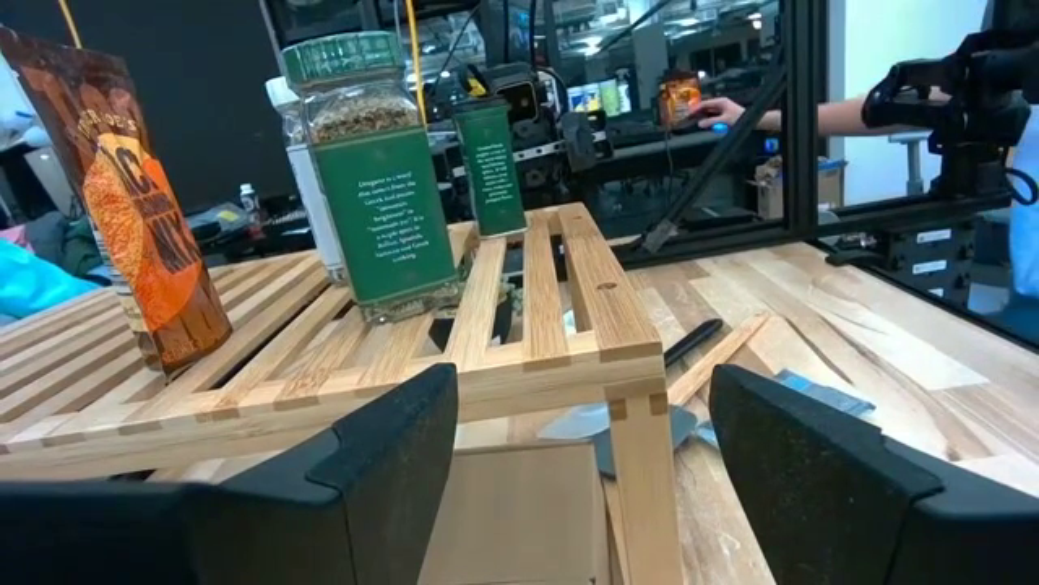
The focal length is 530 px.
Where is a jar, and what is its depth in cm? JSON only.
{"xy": [344, 67], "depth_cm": 20.3}
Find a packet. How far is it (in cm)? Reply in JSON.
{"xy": [77, 83], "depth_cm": 19.6}
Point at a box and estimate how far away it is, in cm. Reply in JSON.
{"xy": [521, 519], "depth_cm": 26.9}
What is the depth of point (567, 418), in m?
0.399
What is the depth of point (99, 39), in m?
2.239
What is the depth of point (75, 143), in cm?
19.2
